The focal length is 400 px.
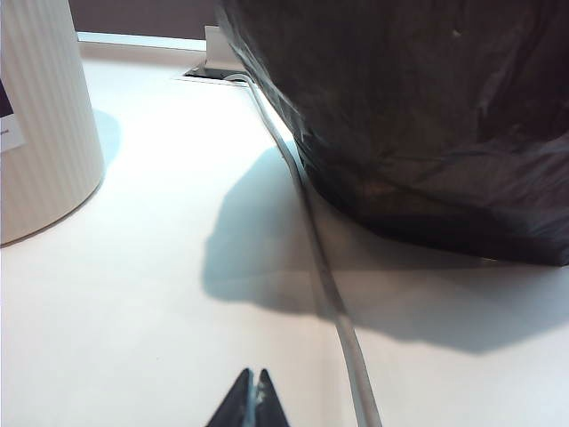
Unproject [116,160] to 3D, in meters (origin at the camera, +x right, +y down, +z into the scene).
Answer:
(-0.175, -0.052, 0.412)

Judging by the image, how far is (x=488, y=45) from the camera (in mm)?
127

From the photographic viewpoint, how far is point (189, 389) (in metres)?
0.214

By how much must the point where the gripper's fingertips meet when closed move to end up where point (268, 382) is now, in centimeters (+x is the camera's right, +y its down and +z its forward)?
(-0.2, 5.3, 11.8)

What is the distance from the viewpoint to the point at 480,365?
225mm

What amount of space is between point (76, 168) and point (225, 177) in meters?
0.125

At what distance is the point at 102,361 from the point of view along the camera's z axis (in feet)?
0.745

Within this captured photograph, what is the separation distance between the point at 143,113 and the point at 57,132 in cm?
22.0

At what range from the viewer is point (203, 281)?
0.276 m

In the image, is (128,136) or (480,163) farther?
(128,136)

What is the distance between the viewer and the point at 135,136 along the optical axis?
0.460 meters

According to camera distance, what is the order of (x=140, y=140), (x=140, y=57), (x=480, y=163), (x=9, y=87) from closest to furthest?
(x=480, y=163) → (x=9, y=87) → (x=140, y=140) → (x=140, y=57)

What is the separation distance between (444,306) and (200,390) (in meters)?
0.156

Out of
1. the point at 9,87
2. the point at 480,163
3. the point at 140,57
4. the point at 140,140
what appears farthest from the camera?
the point at 140,57

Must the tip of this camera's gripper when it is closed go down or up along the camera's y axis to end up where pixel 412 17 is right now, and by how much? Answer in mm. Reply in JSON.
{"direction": "up", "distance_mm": 100}

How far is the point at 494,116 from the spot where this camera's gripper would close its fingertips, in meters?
0.118

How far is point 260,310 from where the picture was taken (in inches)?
10.07

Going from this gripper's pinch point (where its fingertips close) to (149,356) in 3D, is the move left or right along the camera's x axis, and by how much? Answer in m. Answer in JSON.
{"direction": "left", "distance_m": 0.070}

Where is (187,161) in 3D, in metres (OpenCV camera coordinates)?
(-0.105, -0.052, 0.413)

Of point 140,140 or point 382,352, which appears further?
point 140,140

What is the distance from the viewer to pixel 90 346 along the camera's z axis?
0.771 ft

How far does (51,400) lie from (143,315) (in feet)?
0.209

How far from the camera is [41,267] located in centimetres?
28.7

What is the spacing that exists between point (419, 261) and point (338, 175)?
91 mm

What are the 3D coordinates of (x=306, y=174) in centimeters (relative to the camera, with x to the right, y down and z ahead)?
(1.6, -3.6, 38.3)

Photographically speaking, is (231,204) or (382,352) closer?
(382,352)

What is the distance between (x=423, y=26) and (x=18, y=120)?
26.7cm
